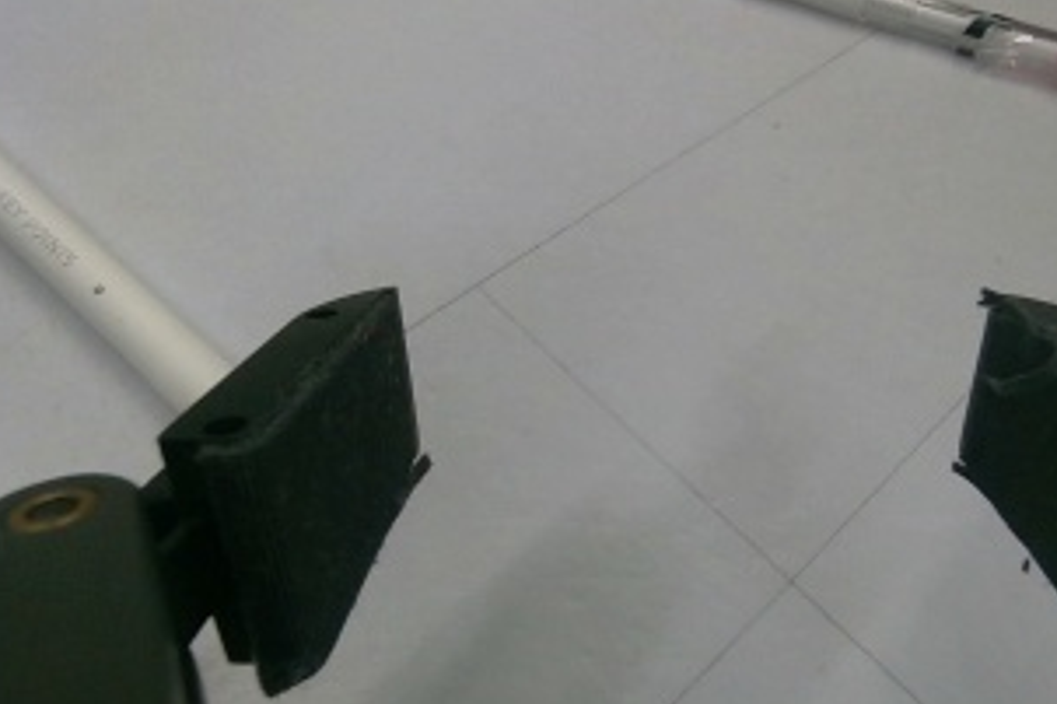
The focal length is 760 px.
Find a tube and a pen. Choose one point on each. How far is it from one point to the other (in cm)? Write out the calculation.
Tube: pixel (54, 253), depth ≈ 15.3 cm
Pen: pixel (1023, 43), depth ≈ 22.4 cm
Difference in the image plane ≈ 24.6 cm
Depth difference = 22.4 - 15.3 = 7.1 cm
Total distance = √(difference in the image plane² + depth difference²) = √(24.6² + 7.1²) = 25.6 cm
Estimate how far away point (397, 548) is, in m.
0.138
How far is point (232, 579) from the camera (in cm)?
7.2
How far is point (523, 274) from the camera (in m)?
0.172
